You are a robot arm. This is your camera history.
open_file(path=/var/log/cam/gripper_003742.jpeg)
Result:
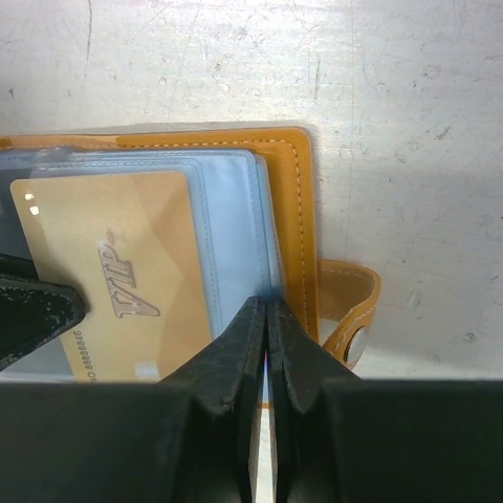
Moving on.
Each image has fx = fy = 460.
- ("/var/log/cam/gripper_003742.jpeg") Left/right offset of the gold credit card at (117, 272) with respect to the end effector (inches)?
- left 1.9 inches
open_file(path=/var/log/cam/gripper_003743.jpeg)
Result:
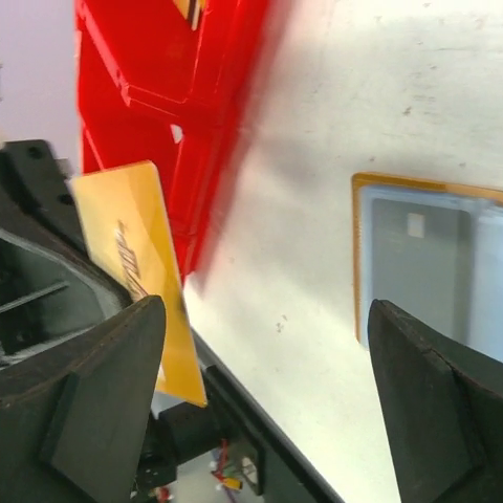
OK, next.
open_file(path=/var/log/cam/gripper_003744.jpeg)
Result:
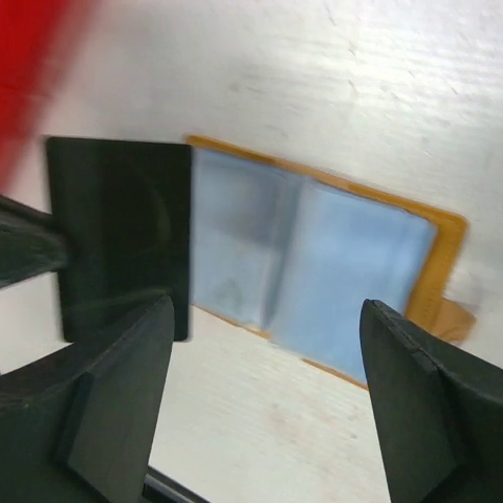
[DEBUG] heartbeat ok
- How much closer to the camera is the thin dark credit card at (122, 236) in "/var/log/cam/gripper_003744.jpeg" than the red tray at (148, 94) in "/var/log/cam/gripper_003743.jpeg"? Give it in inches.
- 5.2 inches
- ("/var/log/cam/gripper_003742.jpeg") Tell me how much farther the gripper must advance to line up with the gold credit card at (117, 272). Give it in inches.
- ~0.3 inches
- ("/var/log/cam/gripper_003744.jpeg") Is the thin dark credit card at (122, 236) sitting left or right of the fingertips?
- left
